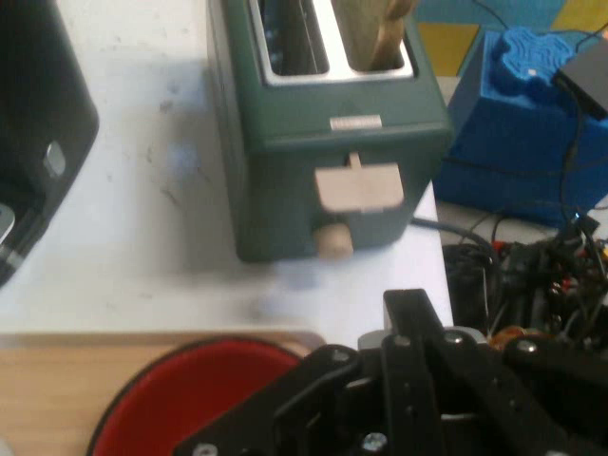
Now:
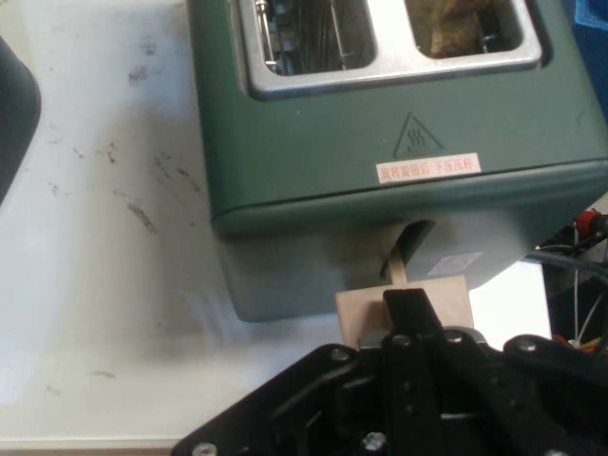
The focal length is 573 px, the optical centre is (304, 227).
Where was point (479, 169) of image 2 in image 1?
[381, 123]
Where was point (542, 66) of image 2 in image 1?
[414, 78]
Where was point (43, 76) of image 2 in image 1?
[99, 105]
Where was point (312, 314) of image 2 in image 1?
[288, 257]
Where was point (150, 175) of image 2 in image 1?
[175, 170]
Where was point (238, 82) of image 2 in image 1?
[257, 79]
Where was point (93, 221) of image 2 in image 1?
[136, 199]
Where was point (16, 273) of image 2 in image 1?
[82, 230]
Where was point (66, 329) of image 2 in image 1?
[118, 266]
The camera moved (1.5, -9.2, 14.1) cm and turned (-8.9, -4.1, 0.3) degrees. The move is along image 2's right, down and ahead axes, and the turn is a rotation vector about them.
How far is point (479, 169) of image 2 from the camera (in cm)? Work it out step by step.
Same point in image 1: (381, 123)
Lens distortion: small
Without the rotation = (381, 123) rotated by (8.9, 4.1, -0.3) degrees = (427, 25)
Disparity in y = 25 − 169 = -144 px
Pixels from centre = 25 − 227 = -202 px
Depth = (focal length × move down − pixels from centre × move ahead) ÷ disparity = (573 × (-9.2) − (-202) × 14.1) ÷ (-144) = (-5271.6 − (-2848.2)) ÷ (-144) = -2423.4 ÷ (-144) = 16.8 cm
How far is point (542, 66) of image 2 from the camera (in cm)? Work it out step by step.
Same point in image 1: (414, 78)
Lens distortion: small
Without the rotation = (414, 78) rotated by (8.9, 4.1, -0.3) degrees = (464, -26)
Disparity in y = -26 − 66 = -92 px
Pixels from centre = -26 − 227 = -253 px
Depth = (focal length × move down − pixels from centre × move ahead) ÷ disparity = (573 × (-9.2) − (-253) × 14.1) ÷ (-92) = (-5271.6 − (-3567.3)) ÷ (-92) = -1704.3 ÷ (-92) = 18.5 cm
